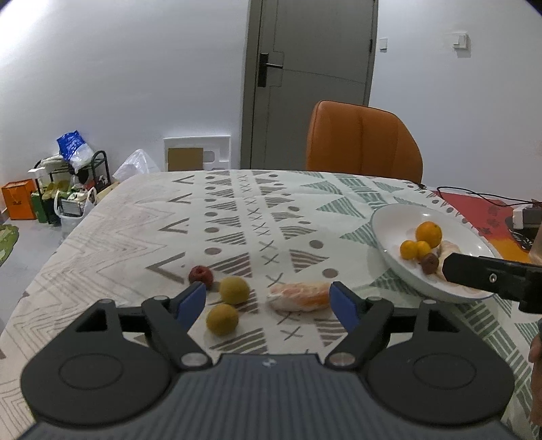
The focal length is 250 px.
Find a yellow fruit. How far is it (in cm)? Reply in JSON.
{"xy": [430, 233], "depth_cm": 29.8}
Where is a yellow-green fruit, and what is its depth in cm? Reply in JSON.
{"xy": [223, 318], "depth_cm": 19.0}
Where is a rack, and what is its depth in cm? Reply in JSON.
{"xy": [98, 158], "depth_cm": 146.6}
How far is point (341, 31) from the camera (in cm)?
127.8
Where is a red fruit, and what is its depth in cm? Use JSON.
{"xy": [202, 274], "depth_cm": 23.1}
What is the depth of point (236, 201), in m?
0.39
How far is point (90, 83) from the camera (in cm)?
119.3
